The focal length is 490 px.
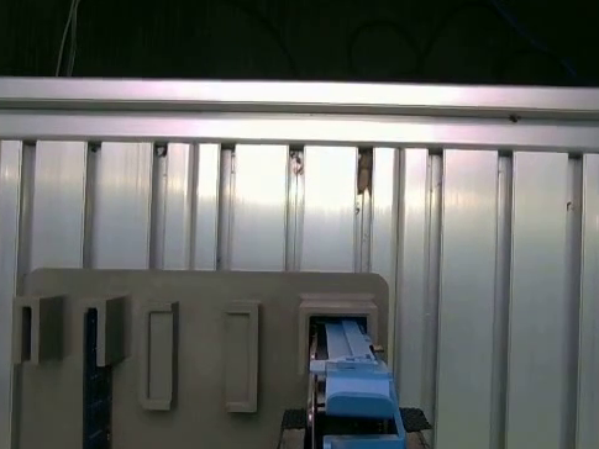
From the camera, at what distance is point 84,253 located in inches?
11.41

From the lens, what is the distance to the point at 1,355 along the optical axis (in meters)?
0.290

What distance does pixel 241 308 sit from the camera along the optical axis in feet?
0.869

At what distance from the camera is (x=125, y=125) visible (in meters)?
0.293

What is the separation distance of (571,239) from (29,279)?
312mm

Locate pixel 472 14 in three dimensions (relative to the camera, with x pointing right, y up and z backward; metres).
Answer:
(0.394, 0.480, -1.111)

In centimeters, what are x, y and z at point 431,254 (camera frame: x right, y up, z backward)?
(7.6, -1.7, -27.8)

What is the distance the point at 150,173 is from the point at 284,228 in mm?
86

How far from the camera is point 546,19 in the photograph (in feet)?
3.611

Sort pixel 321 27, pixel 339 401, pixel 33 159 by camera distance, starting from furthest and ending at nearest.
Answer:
1. pixel 321 27
2. pixel 33 159
3. pixel 339 401

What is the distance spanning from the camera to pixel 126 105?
295 mm

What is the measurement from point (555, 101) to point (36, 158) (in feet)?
0.995

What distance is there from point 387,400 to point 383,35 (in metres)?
1.114

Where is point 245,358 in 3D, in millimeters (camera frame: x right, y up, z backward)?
(-29, -72, -263)

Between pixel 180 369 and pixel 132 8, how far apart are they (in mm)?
1129

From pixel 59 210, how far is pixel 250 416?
0.163 meters

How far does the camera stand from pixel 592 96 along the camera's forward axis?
10.72 inches

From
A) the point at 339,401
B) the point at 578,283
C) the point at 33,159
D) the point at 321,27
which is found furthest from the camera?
the point at 321,27

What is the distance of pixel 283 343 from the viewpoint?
26.8 cm

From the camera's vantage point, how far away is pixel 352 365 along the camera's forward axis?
0.498ft

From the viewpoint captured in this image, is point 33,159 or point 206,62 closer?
point 33,159

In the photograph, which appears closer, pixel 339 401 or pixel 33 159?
pixel 339 401

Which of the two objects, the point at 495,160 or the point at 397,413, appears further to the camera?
the point at 495,160
